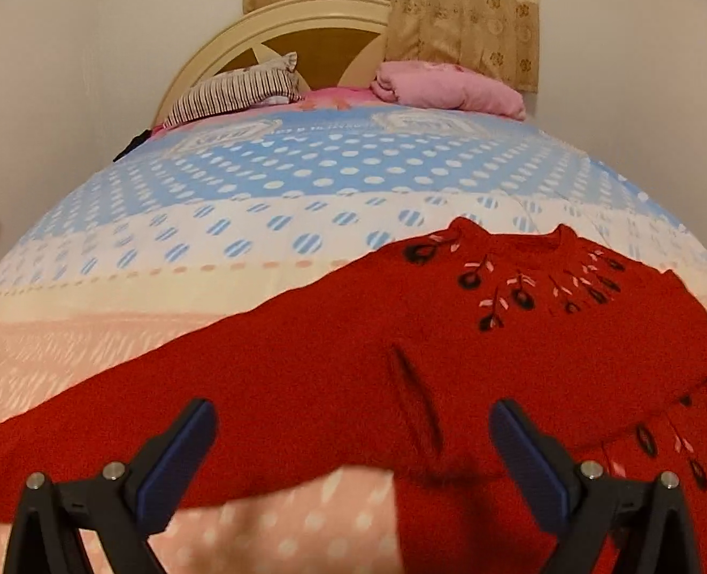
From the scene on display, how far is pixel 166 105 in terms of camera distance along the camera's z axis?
137.8 cm

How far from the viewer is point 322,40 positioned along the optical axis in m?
1.246

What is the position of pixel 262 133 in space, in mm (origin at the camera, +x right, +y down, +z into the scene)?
(-232, -401, 759)

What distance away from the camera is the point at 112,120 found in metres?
1.376

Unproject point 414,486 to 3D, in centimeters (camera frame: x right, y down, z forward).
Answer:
(3.1, 10.0, 14.1)

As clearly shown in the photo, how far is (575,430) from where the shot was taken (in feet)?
0.500

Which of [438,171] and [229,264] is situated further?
[438,171]

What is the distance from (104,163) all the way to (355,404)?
7.404 ft

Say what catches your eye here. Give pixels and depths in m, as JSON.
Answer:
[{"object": "pink blanket", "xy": [446, 89], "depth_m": 0.998}, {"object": "red knit sweater", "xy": [467, 359], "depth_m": 0.203}, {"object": "bed", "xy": [307, 199], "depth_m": 0.409}, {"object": "striped pillow", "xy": [237, 89], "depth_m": 1.147}]

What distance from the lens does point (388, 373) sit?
0.197 metres

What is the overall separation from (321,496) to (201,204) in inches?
15.77

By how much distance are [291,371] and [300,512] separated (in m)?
0.091

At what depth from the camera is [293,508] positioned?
0.138 metres

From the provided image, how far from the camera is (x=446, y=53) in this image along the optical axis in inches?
49.34

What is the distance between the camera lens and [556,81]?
1338mm

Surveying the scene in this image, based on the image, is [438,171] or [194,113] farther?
[194,113]

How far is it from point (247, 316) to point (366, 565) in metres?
0.192

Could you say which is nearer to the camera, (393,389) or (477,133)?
(393,389)
